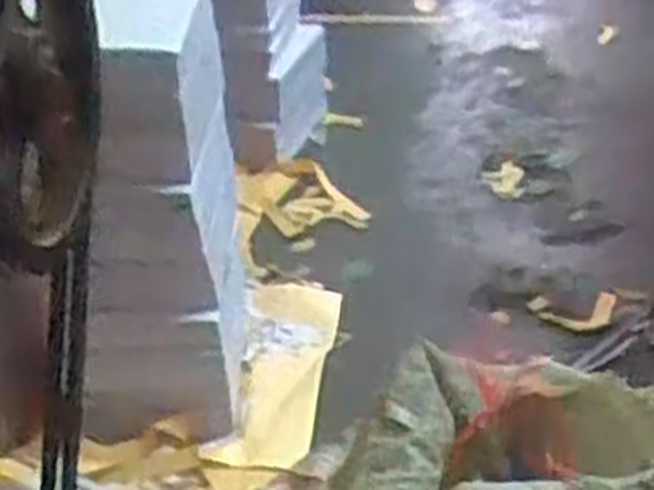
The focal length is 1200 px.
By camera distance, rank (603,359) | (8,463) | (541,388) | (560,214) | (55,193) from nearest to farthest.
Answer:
(541,388) < (55,193) < (8,463) < (603,359) < (560,214)

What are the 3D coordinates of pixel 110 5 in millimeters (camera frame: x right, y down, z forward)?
(-372, -414, 2103)

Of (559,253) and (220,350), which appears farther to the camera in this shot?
(559,253)

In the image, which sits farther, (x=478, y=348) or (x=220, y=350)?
(x=478, y=348)

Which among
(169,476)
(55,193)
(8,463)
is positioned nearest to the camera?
(55,193)

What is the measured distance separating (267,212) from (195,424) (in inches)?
34.53

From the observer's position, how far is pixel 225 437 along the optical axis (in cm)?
206.2

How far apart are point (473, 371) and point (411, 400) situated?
0.063m

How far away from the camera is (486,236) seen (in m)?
2.586

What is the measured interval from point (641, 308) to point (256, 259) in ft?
2.879

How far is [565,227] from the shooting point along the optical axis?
112.46 inches

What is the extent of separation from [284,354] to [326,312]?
17.8cm

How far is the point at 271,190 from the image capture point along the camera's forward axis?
2952mm

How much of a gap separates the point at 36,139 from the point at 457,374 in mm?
491

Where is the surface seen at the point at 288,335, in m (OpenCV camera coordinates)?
(-0.075, 0.181, 2.399)

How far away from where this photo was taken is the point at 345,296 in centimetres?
253.6

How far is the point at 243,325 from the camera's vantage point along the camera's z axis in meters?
2.360

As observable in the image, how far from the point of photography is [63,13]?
1.303 metres

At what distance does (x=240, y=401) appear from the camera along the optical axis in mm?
2151

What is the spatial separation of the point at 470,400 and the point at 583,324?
149.4 cm

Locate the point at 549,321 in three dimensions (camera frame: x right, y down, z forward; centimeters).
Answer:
(44.9, 15.4, 239.9)

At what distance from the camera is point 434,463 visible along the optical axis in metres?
0.910

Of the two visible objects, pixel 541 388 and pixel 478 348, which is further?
pixel 478 348
